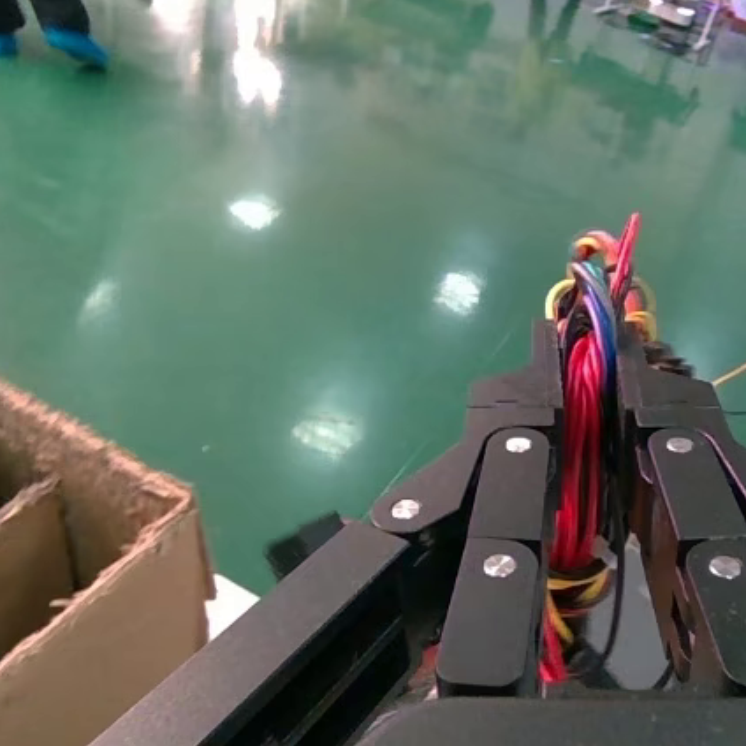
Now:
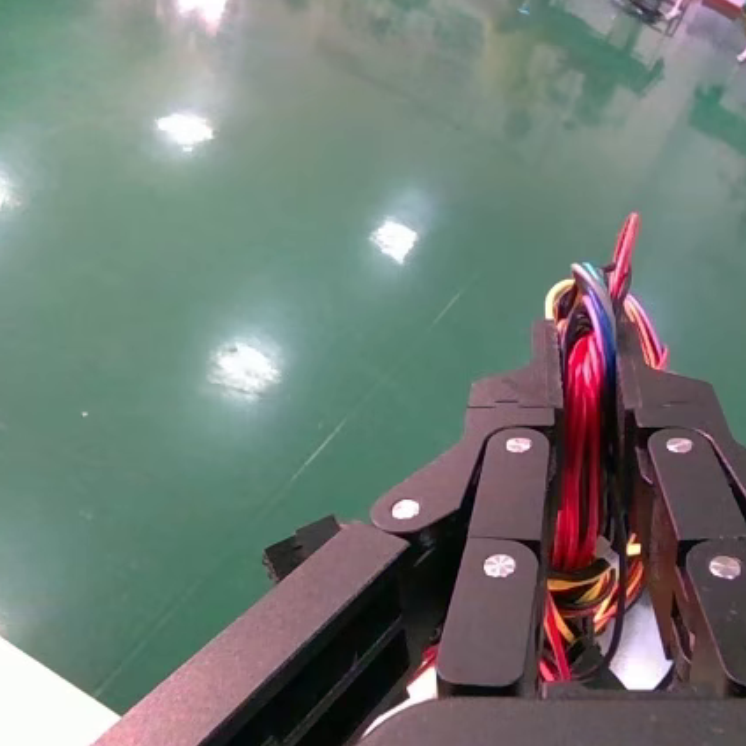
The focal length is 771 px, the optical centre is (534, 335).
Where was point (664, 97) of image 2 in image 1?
[702, 124]
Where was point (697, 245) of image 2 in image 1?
[745, 258]
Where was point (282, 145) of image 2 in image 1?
[348, 209]
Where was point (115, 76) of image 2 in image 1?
[199, 166]
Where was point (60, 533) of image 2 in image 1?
hidden
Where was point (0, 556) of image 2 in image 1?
hidden
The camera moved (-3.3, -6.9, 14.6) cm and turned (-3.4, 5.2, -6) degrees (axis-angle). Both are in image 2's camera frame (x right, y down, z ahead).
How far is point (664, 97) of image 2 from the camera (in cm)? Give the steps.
In image 1: (702, 124)
Lens distortion: small
With the camera's turn undone = (702, 124) rotated by (3.4, -5.2, 6) degrees = (656, 93)
Parallax in x = 656 − 664 = -8 px, too small to triangulate
Depth ≈ 407.4 cm
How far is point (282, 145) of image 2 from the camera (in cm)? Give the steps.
In image 1: (348, 209)
Lens distortion: small
With the camera's turn undone = (348, 209) rotated by (3.4, -5.2, 6) degrees = (287, 134)
Parallax in y = 134 − 145 = -11 px
Pixels from centre = 134 − 335 = -201 px
Depth = (focal length × move down − pixels from centre × move ahead) / parallax = (771 × (-6.9) − (-201) × 14.6) / (-11) = (-5319.9 − (-2934.6)) / (-11) = -2385.3 / (-11) = 216.8 cm
